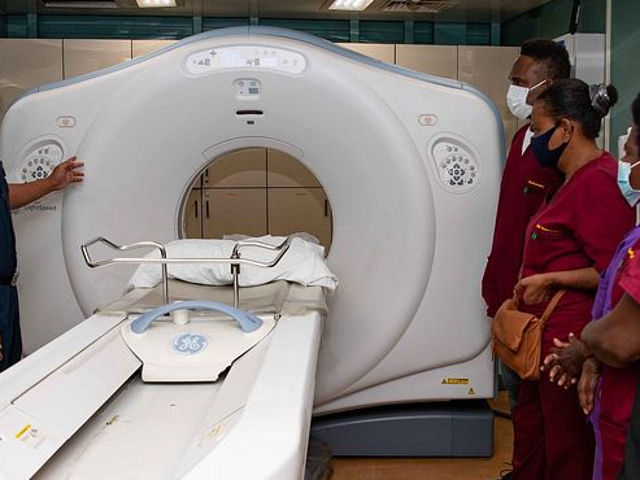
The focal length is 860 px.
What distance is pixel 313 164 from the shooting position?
3097mm

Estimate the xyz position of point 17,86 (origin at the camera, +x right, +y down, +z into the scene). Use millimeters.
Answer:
(-1775, -905, 5205)

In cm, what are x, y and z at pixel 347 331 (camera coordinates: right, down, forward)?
(10, 34, 314)

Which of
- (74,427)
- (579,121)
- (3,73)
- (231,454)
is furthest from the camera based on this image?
(3,73)

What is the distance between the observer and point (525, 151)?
2.74 meters

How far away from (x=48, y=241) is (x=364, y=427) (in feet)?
4.48

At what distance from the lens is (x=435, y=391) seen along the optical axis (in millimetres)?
3287

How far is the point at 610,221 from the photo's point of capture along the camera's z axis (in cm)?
205

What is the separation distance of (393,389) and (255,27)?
1.43 meters

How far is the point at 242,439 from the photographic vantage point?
1432 mm

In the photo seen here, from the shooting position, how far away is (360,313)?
3135mm

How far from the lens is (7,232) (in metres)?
2.68

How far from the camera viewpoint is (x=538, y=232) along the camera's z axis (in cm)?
220

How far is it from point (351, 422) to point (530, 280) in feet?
4.62

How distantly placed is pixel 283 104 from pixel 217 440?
1.60m

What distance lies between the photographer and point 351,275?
312 centimetres

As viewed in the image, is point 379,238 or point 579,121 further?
point 379,238

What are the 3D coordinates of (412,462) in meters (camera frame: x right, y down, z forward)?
(0.36, 0.88, 3.35)

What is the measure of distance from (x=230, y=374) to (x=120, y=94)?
1.35m

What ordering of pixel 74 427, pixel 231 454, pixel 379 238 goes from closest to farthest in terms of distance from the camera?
1. pixel 231 454
2. pixel 74 427
3. pixel 379 238

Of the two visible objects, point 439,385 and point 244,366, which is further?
point 439,385

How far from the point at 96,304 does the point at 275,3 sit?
11.0ft

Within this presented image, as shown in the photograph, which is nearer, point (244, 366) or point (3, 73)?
point (244, 366)
